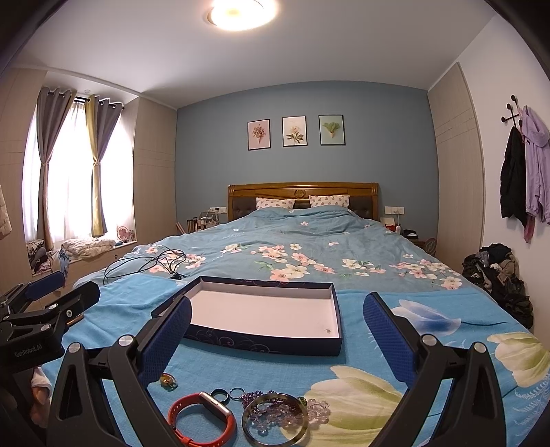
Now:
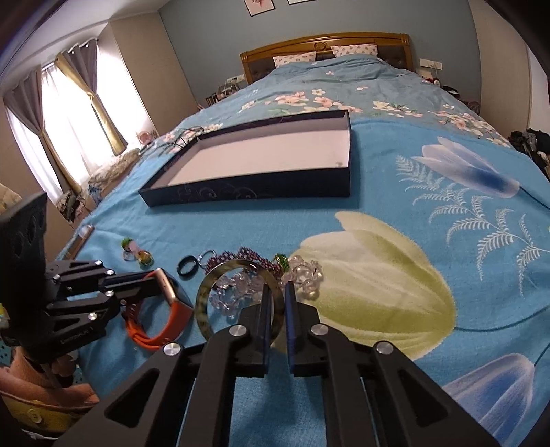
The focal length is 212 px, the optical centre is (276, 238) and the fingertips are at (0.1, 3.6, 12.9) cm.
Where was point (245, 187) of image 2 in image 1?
[262, 345]
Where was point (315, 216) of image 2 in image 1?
[316, 369]
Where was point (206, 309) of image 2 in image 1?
[247, 425]
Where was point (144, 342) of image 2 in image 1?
[198, 444]
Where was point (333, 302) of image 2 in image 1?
[337, 418]
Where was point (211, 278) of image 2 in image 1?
[250, 407]
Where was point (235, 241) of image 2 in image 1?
[258, 383]
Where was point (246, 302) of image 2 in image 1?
[276, 423]
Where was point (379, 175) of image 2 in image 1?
[357, 338]
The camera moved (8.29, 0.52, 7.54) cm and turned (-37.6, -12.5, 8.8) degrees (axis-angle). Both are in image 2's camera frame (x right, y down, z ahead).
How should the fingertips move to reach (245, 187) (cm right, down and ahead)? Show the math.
Match in image 1: (262, 345)
Lens distortion: small
Corrected for the turn = (262, 345) rotated by (37.6, 12.5, -8.8) degrees = (314, 195)
Disparity in x = 314 − 245 = 69 px
Pixels from centre = 314 − 276 = 38 px
Depth = (focal length × move right − pixels from centre × move ahead) / disparity = (212 × 8.29 − 38 × 7.54) / 69 = (1757.48 − 286.52) / 69 = 1470.96 / 69 = 21.3 cm
Right of the camera = (x − centre x) × depth / focal length = (245 − 276) × 21.3 / 212 = -3.1 cm
Down from the camera = (y − centre y) × depth / focal length = (187 − 238) × 21.3 / 212 = -5.1 cm
Offset = (right, down, depth) − fingertips = (-3.1, -5.1, 21.3) − (0.1, 3.6, 12.9) = (-3.2, -8.7, 8.4) cm
Is that point where the fingertips would close? no
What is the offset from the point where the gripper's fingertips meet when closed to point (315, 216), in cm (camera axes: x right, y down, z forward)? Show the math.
Match in image 1: (316, 369)
Lens distortion: too large to triangulate
Estimated depth ≈ 18.0 cm
Right of the camera = (x − centre x) × depth / focal length = (315 − 276) × 18.0 / 212 = 3.3 cm
Down from the camera = (y − centre y) × depth / focal length = (216 − 238) × 18.0 / 212 = -1.9 cm
Offset = (right, down, depth) − fingertips = (3.3, -1.9, 18.0) − (0.1, 3.6, 12.9) = (3.2, -5.5, 5.1) cm
Is that point where the fingertips would close? no
